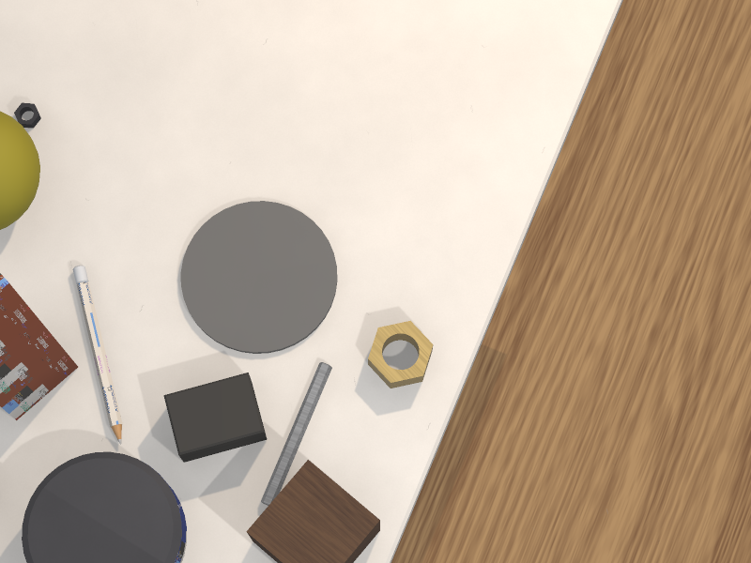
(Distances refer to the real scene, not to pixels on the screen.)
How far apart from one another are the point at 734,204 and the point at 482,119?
2.655 ft

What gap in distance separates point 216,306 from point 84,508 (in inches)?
5.43

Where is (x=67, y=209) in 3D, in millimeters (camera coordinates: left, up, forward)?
(178, 41, 995)

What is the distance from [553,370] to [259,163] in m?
0.770

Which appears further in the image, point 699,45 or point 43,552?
point 699,45

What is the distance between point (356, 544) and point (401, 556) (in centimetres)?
78.4

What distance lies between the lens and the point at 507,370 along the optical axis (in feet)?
5.630

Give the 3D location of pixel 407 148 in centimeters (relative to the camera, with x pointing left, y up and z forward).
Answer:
(-1.9, 7.7, 100.4)

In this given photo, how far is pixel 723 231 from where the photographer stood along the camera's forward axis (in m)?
1.752

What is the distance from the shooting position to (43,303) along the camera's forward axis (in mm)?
981

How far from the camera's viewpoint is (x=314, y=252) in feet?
3.229

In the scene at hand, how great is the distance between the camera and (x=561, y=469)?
1.691 m

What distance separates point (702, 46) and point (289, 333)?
0.957 meters

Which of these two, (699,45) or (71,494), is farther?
(699,45)

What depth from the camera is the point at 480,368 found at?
1.717 metres

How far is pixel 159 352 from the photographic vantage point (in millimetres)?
974

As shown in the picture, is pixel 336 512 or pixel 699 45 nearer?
pixel 336 512

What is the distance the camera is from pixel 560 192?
176.3cm

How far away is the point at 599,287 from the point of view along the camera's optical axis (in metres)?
1.737

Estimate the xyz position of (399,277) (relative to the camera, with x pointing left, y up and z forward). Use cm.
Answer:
(-1.4, 0.2, 98.5)

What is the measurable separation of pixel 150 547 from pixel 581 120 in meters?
0.981
